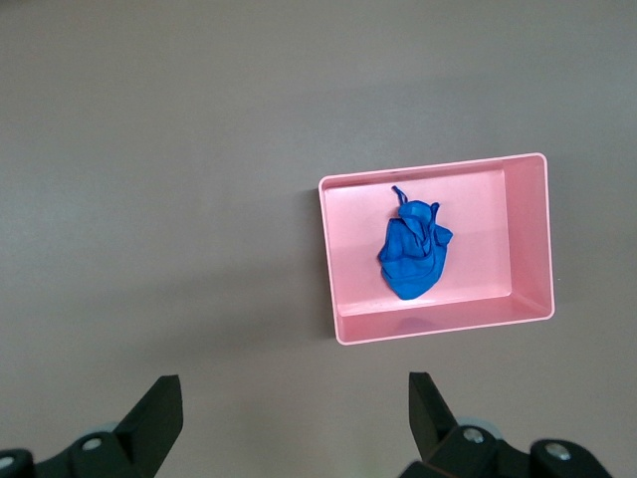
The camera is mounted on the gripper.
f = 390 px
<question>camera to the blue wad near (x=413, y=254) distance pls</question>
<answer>0.615 meters</answer>
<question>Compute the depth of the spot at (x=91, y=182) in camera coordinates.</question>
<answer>0.624 meters</answer>
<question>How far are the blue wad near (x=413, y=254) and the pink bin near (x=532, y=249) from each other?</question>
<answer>0.186 meters</answer>
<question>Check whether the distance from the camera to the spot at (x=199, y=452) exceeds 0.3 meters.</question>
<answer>Yes</answer>
